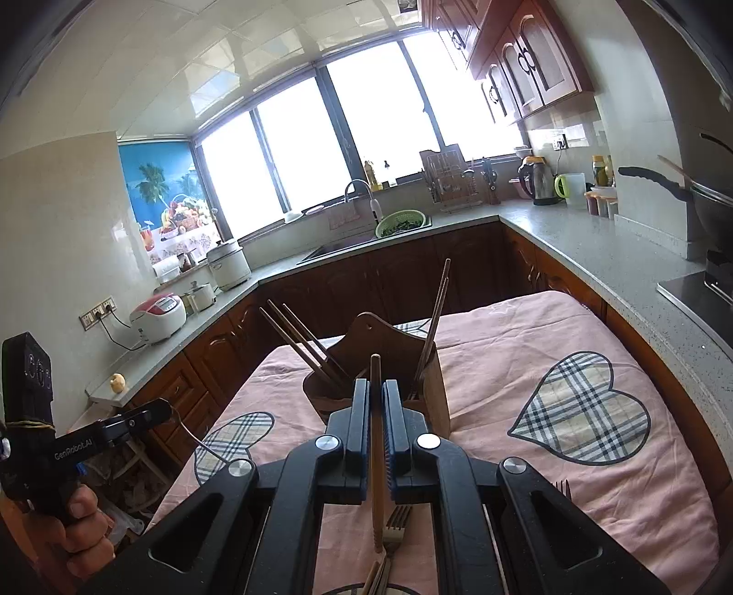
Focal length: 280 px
Operator: Distance of the holder at (394, 366) from the lens (m)? Round it.
Robot: 0.33
Operator: distance from the surface at (427, 89) to the holder at (394, 366) (m)? Round it.
Robot: 2.14
Operator: The surface at (548, 470) to the surface at (531, 358), how far (m)? Round it.
Robot: 0.21
Operator: How big is the depth gap between the surface at (427, 89) and the surface at (396, 359) (m)? Round it.
Robot: 1.24
Operator: Work out whether the surface at (517, 185) or the surface at (219, 382) is the more distant one.
Robot: surface at (517, 185)
Operator: What's the distance to the surface at (548, 470) from the camera position (m)? Round it.
Robot: 0.24
